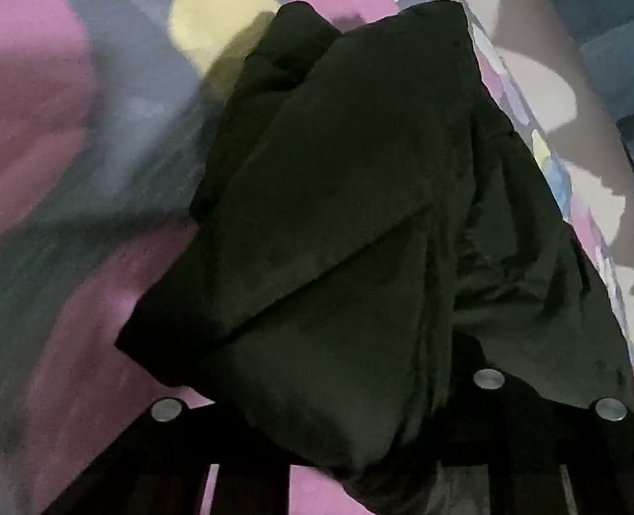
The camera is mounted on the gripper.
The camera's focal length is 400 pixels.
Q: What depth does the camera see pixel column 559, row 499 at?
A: 1.8 inches
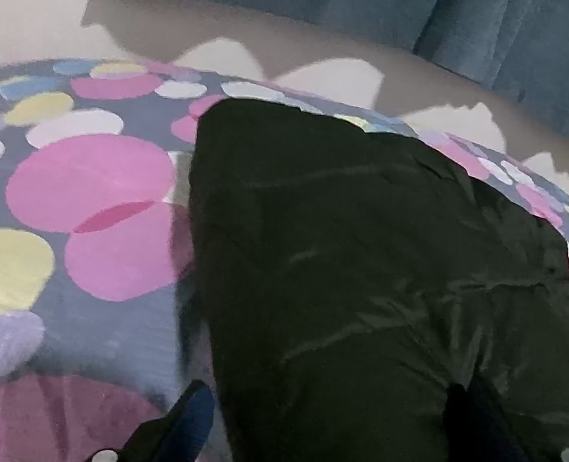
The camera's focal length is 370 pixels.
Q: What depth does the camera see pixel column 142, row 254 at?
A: 9.5 inches
